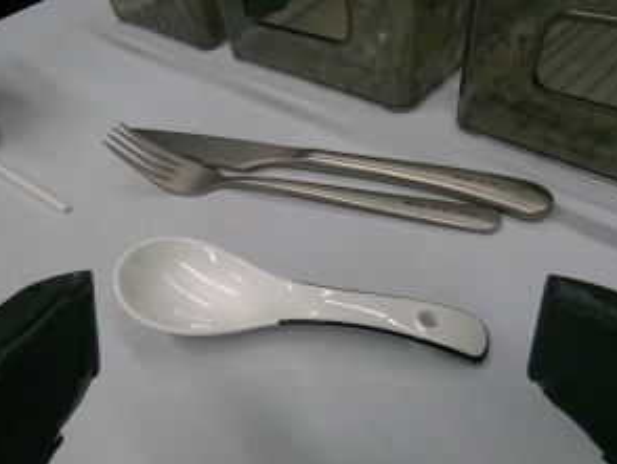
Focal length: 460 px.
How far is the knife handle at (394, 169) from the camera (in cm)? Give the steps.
True span ~ 11.0 cm
Endpoints: (306, 149), (551, 206)
Apparent span = sqrt((551 - 306)**2 + (206 - 149)**2) = 252 px
Distance = focal length * true span / apparent span = 460 * 11.0 / 252 = 20.1 cm
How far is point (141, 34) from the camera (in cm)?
38.8
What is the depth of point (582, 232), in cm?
17.1
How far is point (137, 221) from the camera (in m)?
0.228
